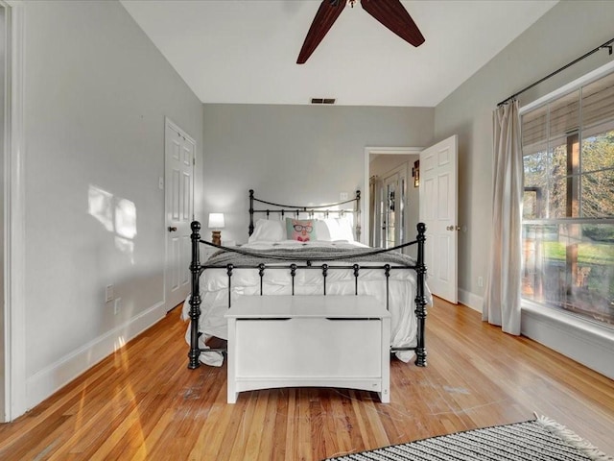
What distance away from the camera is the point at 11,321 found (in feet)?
4.89

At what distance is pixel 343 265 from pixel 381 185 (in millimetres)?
5723

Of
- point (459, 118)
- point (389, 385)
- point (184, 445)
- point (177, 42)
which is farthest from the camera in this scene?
point (459, 118)

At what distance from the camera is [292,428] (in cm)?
144

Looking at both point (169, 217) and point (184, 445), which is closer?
point (184, 445)

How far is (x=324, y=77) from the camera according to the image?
143 inches

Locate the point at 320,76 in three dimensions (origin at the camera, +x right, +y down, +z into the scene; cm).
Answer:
(16, -175, 361)

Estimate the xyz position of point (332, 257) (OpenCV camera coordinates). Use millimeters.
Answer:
(168, 180, 2096)

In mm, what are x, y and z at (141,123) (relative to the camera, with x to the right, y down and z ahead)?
(-1428, -923, 2742)

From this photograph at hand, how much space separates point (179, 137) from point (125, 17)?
4.14ft

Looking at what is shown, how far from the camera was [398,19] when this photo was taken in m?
2.04

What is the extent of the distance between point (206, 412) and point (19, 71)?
187 cm

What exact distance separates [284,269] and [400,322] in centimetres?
86

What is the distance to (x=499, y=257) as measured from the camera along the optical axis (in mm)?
2943

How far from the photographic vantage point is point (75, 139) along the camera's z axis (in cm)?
193

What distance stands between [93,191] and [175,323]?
1.47 meters

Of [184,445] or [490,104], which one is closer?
[184,445]

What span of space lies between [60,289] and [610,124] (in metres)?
3.56

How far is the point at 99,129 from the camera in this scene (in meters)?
2.16

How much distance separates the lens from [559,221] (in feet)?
8.12

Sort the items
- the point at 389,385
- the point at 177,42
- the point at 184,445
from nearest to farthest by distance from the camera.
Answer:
1. the point at 184,445
2. the point at 389,385
3. the point at 177,42

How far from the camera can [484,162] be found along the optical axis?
135 inches

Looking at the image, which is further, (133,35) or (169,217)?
(169,217)
